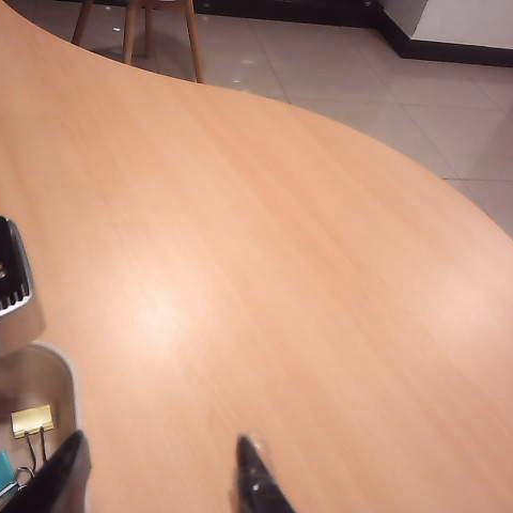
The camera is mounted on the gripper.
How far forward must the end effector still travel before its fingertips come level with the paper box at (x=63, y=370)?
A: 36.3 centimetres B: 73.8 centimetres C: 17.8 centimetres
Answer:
C
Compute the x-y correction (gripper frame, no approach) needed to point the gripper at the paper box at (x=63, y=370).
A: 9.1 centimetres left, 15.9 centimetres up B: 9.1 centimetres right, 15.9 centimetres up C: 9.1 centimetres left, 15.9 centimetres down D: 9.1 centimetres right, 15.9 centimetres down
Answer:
C
